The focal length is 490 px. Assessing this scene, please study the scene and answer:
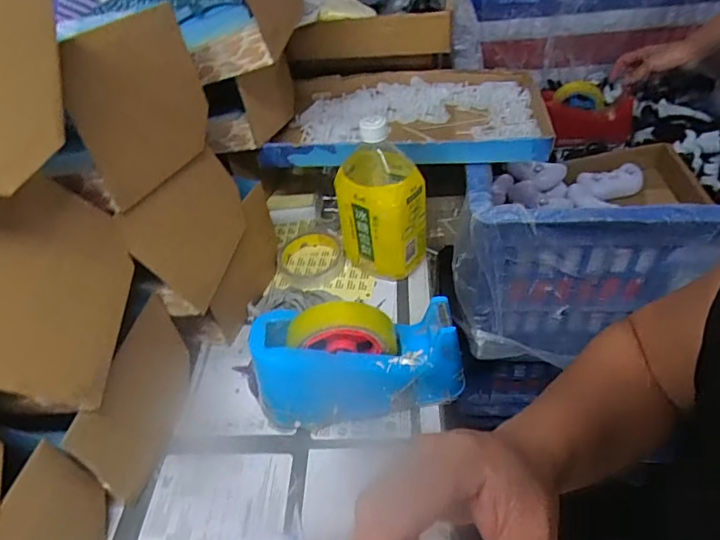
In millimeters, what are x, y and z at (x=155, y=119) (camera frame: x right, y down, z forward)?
(-185, -136, 441)

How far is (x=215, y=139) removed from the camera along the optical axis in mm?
612

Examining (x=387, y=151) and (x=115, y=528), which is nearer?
(x=115, y=528)

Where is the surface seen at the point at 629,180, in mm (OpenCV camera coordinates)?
(512, -171, 935)

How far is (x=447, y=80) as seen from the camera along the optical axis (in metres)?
0.722

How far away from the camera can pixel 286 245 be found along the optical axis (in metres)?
0.683

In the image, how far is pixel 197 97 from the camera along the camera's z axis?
479 millimetres

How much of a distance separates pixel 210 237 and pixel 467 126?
0.379 m

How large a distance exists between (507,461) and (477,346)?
16.74 inches

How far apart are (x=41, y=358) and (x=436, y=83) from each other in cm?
62.0

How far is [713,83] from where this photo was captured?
1130 mm

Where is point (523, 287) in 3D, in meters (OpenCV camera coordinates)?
(0.210, 0.023, 0.632)

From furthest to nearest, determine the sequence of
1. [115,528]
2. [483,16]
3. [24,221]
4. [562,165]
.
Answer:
1. [483,16]
2. [562,165]
3. [115,528]
4. [24,221]

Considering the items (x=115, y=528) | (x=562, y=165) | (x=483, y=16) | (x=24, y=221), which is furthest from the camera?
(x=483, y=16)

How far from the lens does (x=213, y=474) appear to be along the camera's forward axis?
1.551ft

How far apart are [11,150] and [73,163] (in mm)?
102

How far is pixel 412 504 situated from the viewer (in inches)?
8.60

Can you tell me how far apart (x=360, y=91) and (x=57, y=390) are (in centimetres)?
57.2

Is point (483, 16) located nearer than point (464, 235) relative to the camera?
No

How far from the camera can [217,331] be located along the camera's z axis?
563 millimetres

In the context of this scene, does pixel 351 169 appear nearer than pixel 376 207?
No

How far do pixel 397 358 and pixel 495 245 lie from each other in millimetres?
197

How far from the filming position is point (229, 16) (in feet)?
1.939
